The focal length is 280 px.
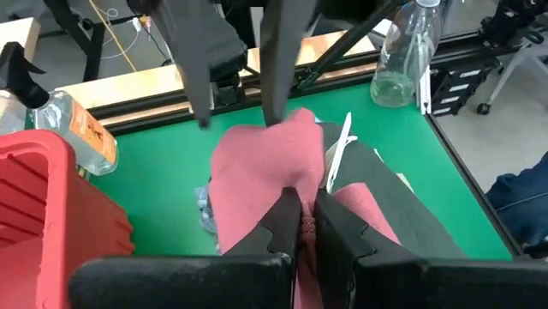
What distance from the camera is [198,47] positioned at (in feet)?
0.378

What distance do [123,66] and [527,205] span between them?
7.071 feet

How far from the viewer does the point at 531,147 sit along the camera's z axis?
1368mm

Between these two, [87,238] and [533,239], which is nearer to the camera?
[87,238]

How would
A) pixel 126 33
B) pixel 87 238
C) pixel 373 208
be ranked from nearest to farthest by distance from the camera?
pixel 373 208 → pixel 87 238 → pixel 126 33

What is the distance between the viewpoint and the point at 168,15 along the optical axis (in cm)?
11.3

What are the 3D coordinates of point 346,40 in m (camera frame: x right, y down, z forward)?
(0.124, -0.206, 0.488)

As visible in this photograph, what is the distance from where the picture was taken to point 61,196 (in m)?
0.262

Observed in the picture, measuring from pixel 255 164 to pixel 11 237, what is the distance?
49.9 centimetres

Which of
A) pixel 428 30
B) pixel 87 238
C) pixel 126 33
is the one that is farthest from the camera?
pixel 126 33

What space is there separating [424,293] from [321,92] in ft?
1.869

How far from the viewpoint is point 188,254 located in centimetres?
42.9

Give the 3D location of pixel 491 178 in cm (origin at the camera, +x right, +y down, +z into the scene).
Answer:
(101.4, 10.2, 129.6)

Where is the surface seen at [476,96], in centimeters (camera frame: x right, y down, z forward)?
(112.5, -34.2, 154.3)

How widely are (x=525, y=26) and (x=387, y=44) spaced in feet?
1.055

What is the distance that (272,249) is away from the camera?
2.47 inches

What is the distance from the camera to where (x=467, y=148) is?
1.387 m

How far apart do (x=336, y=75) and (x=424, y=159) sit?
242 millimetres

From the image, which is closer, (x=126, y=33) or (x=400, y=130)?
(x=400, y=130)

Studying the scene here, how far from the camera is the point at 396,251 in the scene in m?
0.062

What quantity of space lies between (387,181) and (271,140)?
257 mm

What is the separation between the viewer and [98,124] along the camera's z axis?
48.6 centimetres
